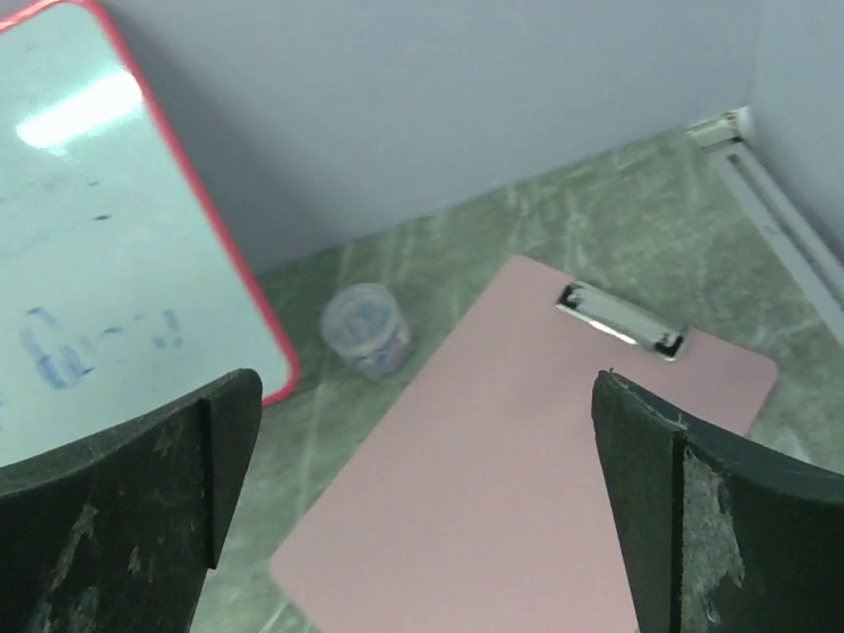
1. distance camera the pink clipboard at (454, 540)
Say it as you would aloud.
fifteen inches
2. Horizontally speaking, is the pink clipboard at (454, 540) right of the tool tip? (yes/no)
yes
